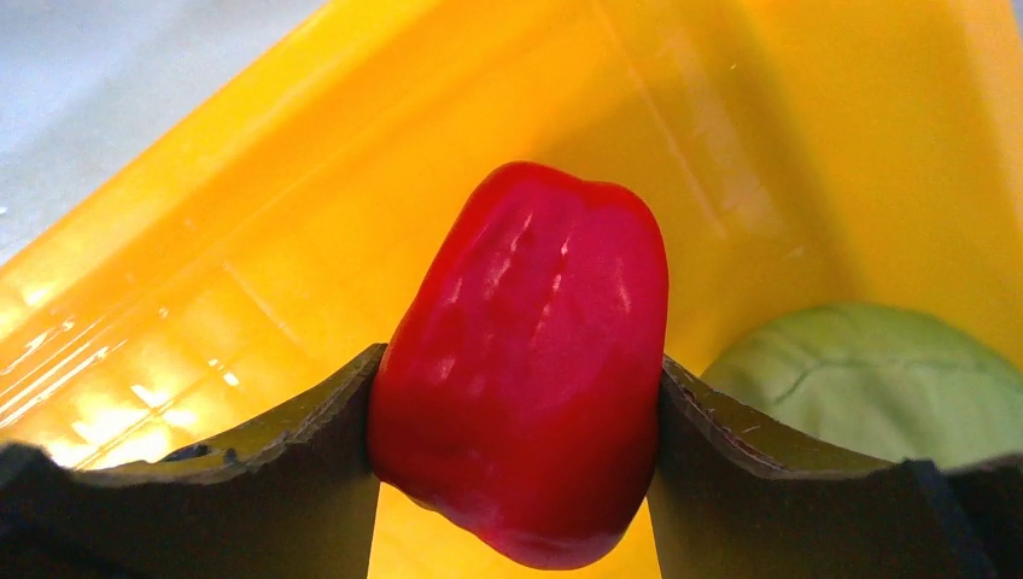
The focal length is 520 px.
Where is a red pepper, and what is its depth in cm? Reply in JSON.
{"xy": [531, 349], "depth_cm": 10.5}
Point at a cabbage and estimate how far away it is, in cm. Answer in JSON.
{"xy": [869, 374], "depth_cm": 12.1}
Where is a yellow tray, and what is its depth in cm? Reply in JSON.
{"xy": [241, 278], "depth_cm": 16.4}
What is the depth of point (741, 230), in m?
0.168
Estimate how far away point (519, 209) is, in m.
0.109
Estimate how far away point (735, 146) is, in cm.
15.9
